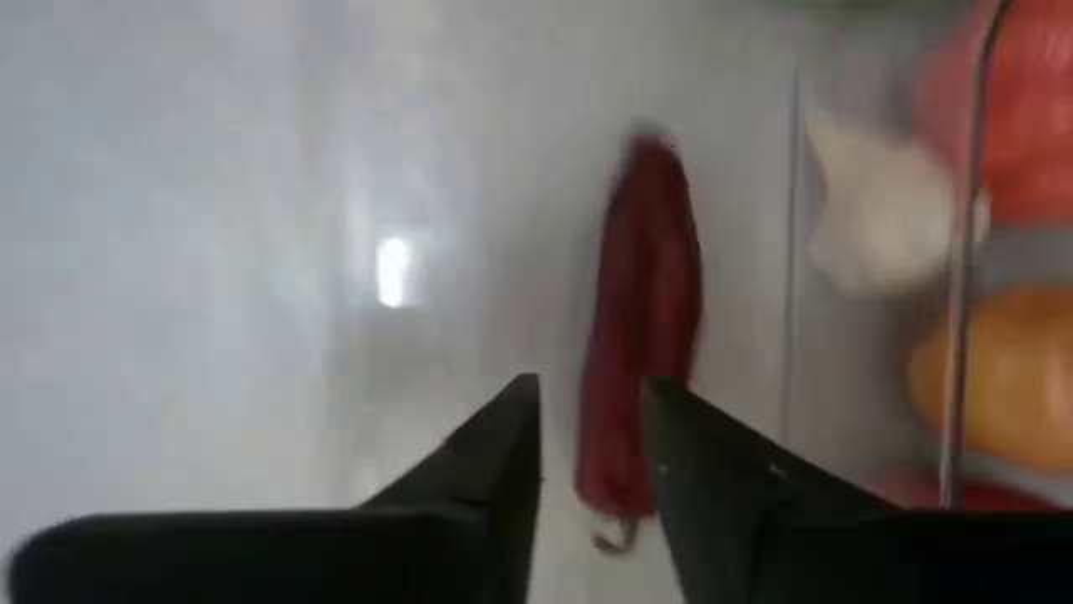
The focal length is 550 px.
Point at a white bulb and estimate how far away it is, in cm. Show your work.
Pixel: (872, 200)
Edges: (878, 129), (884, 294)
Span in the image = √((884 - 878)² + (294 - 129)²) = 165 px
Physical span ≈ 6.3 cm
Distance = focal length × physical span / span in the image = 550 × 6.3 / 165 = 21.0 cm
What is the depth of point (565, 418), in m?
0.200
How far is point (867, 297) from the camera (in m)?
0.207
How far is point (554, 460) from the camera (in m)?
0.200
